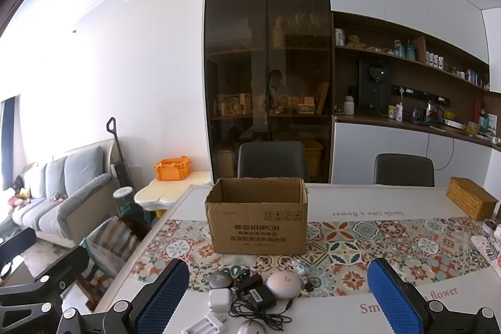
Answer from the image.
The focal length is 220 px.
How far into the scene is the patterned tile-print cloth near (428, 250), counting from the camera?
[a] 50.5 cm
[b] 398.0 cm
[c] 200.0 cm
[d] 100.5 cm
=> a
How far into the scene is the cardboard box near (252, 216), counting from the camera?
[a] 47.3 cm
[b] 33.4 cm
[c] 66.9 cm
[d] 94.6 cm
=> a
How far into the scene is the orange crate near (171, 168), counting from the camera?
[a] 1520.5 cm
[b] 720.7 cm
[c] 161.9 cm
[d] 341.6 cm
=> c
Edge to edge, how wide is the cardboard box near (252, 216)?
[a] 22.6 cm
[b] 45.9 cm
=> a
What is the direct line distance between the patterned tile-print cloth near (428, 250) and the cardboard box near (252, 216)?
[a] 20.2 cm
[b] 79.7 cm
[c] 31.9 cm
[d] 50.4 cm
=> d
